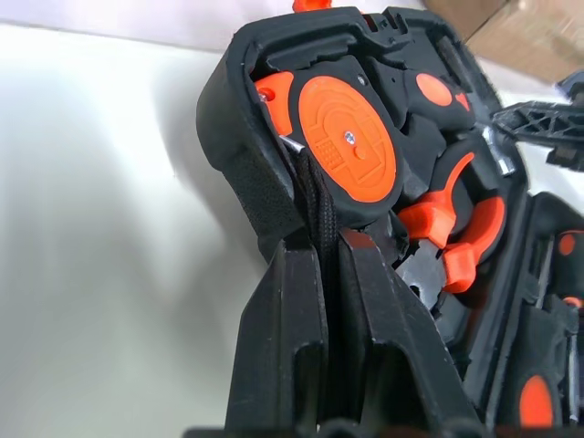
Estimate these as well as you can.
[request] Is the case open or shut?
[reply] Open
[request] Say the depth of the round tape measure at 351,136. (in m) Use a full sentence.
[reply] The distance between the camera and the round tape measure at 351,136 comes out to 0.129 m.
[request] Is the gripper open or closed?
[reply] Nearly closed
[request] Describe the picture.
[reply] A dark gripper reaches toward a black case holding black and orange tools on a pale surface.
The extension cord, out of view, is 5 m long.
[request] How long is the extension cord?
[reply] The extension cord is 5 m long.
